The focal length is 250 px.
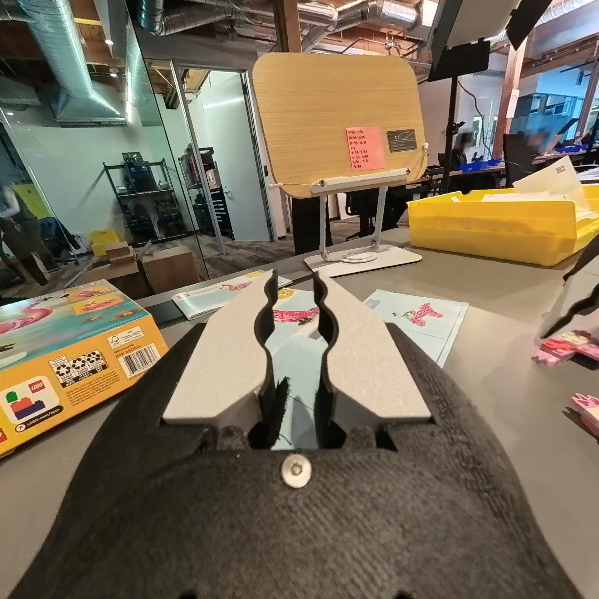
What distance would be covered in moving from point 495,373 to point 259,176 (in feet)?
14.66

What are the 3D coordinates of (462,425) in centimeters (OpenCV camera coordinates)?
(4.0, 3.1, 6.2)

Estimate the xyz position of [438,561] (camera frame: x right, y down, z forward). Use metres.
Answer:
(0.022, 0.041, 0.040)

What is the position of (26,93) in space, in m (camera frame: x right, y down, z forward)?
(-4.635, -3.492, 4.265)

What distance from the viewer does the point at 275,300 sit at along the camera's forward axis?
134mm

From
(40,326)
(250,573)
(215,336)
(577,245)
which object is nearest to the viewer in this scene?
(250,573)

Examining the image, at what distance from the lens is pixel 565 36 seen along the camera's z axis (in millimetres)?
4177

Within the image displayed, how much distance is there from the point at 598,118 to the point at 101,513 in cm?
593.6

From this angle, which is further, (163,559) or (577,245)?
(577,245)

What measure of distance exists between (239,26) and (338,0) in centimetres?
158.8

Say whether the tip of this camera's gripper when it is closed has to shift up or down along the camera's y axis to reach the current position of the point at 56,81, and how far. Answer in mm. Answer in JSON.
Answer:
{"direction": "up", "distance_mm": 3682}

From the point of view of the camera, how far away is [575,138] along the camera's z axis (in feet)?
14.69

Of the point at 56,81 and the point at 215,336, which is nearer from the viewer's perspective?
the point at 215,336

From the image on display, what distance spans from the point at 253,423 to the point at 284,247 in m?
3.94

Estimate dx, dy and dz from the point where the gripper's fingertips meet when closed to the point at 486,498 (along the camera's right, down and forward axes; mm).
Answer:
(37, 55, -102)

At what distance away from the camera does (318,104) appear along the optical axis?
449mm

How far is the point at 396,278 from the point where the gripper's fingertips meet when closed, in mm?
335

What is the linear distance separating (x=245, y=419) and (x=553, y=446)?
20.8 centimetres

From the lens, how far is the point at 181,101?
3256 millimetres

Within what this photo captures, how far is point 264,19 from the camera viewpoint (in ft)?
8.65

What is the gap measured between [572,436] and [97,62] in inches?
240.53

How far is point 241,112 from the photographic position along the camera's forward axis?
150.11 inches

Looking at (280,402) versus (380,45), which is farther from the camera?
(380,45)

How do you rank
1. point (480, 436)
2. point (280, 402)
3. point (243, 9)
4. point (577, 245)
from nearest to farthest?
point (480, 436), point (280, 402), point (577, 245), point (243, 9)

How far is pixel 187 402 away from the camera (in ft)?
0.22

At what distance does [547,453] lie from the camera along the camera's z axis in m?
0.16

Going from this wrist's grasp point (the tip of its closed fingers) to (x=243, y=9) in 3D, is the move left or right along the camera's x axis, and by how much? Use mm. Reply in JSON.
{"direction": "left", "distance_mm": 536}
